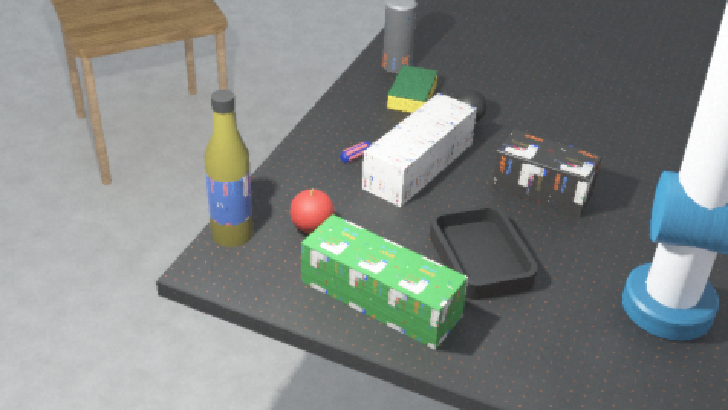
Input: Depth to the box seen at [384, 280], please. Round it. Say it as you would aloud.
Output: One hundred twelve centimetres.
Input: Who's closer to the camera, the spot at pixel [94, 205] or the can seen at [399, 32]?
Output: The can seen at [399, 32].
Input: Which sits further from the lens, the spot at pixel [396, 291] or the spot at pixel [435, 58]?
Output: The spot at pixel [435, 58].
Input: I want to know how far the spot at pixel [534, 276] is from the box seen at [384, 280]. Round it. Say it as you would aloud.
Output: Twenty-two centimetres.
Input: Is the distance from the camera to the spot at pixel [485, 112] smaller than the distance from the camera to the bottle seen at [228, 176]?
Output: No.
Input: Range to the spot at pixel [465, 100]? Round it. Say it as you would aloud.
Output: One hundred forty-eight centimetres.
